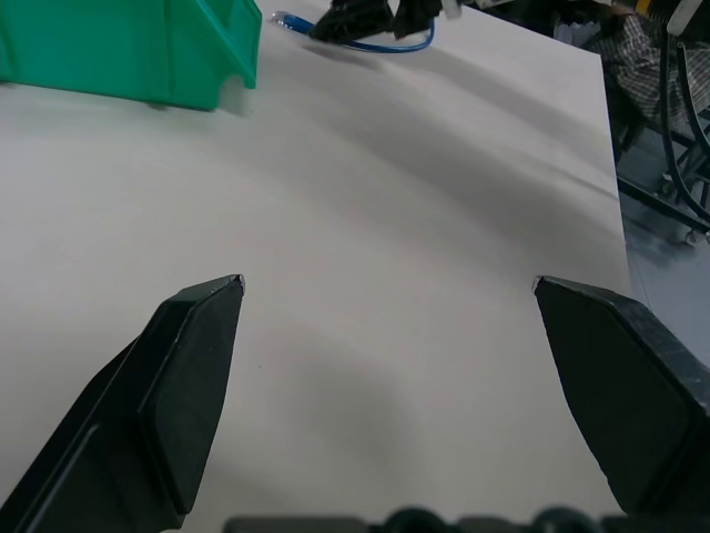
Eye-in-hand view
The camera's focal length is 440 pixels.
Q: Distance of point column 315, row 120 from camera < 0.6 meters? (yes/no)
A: yes
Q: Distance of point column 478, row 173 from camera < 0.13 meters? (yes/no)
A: no
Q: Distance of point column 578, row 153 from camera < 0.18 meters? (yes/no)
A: no
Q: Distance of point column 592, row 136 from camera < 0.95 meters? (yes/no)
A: yes
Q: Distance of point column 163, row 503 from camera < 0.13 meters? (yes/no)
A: yes
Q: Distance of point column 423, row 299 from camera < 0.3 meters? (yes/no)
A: yes
